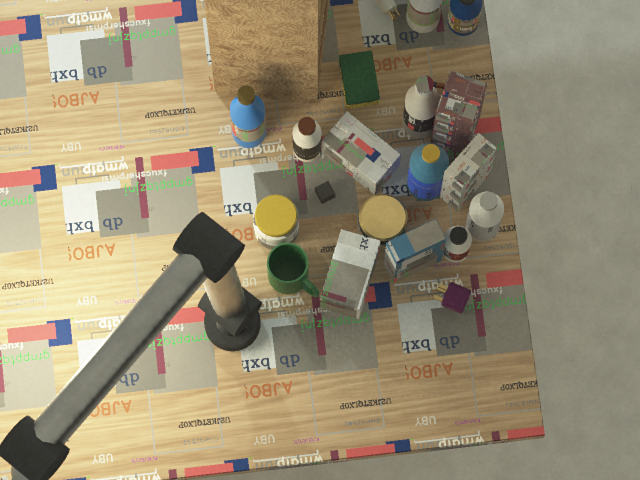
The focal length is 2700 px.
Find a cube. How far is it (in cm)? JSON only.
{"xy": [325, 192], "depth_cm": 469.7}
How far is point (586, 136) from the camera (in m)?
5.498
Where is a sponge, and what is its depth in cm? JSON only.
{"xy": [359, 79], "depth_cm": 474.1}
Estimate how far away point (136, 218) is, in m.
4.712
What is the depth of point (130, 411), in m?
4.632
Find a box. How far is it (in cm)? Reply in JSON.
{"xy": [350, 274], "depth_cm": 461.0}
